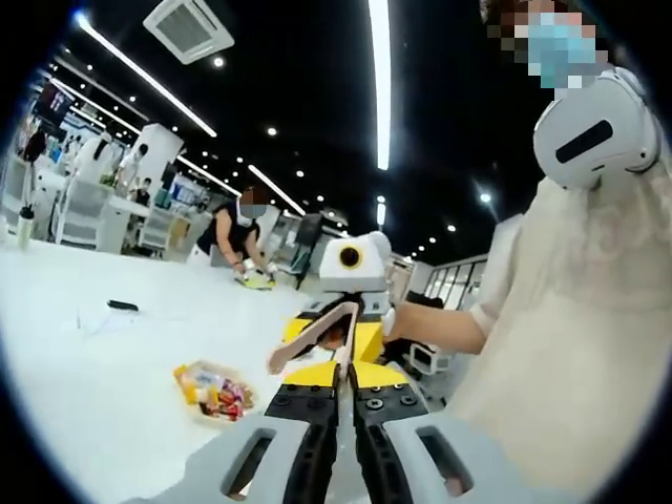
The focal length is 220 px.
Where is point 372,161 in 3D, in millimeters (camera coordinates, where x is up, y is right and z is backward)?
(1560, 520, -3370)

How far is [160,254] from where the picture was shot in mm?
2459

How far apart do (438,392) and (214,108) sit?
560.5cm

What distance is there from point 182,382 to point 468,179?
3456 mm

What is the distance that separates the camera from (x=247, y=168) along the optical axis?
4891mm

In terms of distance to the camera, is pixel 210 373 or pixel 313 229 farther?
pixel 313 229

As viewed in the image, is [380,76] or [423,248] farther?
[423,248]

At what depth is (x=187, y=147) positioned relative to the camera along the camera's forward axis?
4.41 metres

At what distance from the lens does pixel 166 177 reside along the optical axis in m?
2.78

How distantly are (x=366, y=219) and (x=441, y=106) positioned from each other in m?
3.78

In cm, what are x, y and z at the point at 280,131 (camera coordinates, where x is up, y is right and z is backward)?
(215.3, -102.0, -330.6)

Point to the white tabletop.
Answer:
(95,368)

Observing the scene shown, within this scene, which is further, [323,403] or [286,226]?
[286,226]

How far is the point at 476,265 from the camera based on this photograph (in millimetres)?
4427

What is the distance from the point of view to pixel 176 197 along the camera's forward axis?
424.3 cm

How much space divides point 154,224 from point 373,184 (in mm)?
3684

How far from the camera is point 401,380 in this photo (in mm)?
80

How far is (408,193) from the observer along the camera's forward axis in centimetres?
375.8
